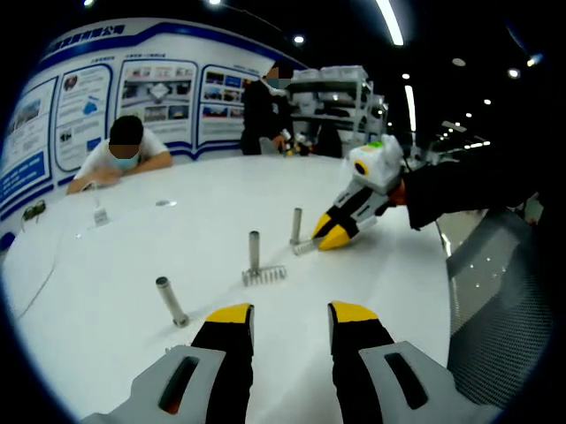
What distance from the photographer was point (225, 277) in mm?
212

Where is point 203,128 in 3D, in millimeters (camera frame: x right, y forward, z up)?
(-1018, 1961, 1085)

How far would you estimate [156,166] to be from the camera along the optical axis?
2.542 ft

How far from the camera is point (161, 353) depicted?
0.104 meters

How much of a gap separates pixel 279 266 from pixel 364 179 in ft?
0.592

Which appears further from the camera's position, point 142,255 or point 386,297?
point 142,255

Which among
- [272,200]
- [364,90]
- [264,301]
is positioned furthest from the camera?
[364,90]

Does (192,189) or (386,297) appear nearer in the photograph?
(386,297)

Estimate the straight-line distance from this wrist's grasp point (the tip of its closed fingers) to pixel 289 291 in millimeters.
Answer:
92

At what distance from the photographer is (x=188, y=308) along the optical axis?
16.0 centimetres

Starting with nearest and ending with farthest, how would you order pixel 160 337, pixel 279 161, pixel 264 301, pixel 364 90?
pixel 160 337 → pixel 264 301 → pixel 279 161 → pixel 364 90

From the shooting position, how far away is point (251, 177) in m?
0.669

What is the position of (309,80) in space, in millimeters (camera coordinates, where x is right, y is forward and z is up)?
(327, 2137, 1928)

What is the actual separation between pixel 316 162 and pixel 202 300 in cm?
114.6

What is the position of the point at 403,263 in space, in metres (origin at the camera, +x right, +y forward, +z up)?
(0.191, 0.258, -0.077)

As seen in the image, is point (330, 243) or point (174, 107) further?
point (174, 107)

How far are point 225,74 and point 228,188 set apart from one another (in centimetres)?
226.8

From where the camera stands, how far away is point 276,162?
1.079 meters

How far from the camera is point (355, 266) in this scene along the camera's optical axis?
0.253m

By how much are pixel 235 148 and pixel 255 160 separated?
1614 millimetres

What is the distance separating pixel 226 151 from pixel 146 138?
5.576 ft

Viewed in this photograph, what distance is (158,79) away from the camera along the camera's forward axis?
122.2cm

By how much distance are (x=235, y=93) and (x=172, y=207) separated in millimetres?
2399

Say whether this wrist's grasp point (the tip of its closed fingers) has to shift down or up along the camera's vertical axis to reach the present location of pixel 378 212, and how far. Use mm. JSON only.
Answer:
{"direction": "up", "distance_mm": 65}

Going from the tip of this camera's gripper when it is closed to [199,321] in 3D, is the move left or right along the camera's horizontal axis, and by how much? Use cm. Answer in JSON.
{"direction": "left", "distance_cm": 9.0}

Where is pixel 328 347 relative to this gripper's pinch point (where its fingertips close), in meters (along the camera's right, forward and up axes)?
(0.034, 0.022, -0.061)

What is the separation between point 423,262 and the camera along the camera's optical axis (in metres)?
0.259
